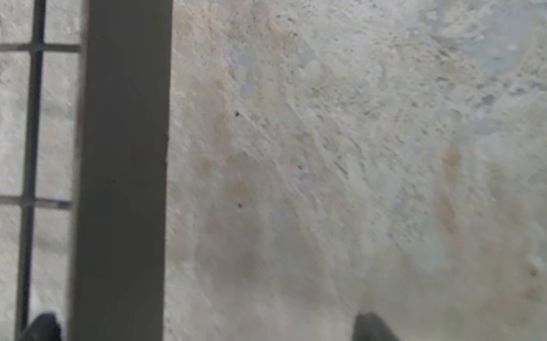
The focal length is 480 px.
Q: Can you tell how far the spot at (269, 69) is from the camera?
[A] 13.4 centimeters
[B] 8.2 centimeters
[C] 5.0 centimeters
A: A
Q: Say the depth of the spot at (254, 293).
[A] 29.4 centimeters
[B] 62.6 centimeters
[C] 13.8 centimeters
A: C
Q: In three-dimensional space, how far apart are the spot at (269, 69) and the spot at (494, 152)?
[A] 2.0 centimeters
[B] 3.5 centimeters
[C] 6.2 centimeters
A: C
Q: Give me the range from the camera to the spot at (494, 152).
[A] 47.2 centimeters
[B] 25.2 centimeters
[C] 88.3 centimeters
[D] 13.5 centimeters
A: D
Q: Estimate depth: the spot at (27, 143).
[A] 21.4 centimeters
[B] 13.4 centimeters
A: B
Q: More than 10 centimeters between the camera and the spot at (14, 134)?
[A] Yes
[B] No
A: A
